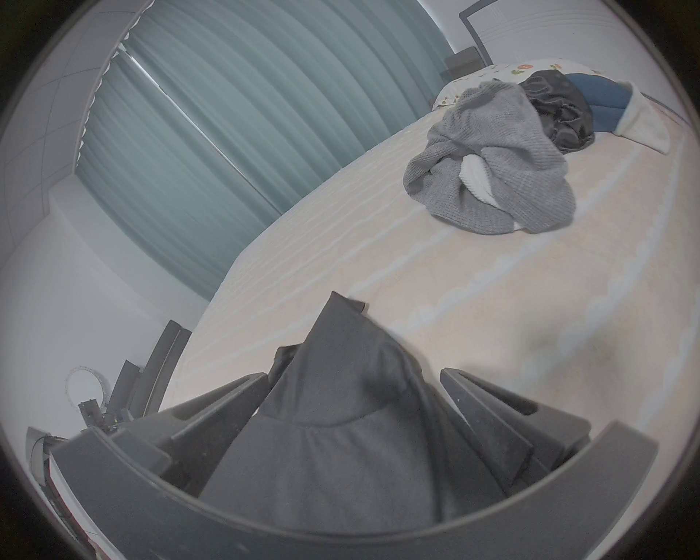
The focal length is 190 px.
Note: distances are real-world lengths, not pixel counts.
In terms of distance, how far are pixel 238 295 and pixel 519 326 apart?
27.46 inches

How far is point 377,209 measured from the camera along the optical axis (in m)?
0.336

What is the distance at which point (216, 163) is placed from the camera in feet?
3.763

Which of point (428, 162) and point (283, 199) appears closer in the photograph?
point (428, 162)

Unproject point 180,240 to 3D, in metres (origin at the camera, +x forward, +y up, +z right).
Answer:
(1.540, 0.414, -1.777)

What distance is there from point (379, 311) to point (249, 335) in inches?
11.37

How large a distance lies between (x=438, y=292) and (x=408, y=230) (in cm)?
11.1

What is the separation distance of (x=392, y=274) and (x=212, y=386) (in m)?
0.426

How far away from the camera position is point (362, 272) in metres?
0.241

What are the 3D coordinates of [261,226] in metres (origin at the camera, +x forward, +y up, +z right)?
(1.525, 0.466, -0.774)

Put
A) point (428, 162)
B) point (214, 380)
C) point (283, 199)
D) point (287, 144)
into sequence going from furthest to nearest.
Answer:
point (283, 199) > point (287, 144) > point (214, 380) > point (428, 162)

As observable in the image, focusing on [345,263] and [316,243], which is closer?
[345,263]

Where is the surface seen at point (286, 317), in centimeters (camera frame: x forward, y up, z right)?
(29.4, -6.0, -10.3)

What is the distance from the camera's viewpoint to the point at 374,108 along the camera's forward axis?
3.226 feet

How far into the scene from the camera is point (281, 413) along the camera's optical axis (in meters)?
0.155

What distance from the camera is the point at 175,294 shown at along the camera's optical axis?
5.745 ft

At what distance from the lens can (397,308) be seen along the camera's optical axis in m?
0.172

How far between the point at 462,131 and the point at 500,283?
0.179 meters

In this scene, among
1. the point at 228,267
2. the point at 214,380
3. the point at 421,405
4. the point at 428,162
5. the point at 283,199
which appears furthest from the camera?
the point at 228,267

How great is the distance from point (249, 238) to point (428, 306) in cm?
179.7

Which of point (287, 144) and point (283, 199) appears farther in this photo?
point (283, 199)

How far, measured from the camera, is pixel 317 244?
41.1cm

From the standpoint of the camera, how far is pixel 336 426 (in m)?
0.123
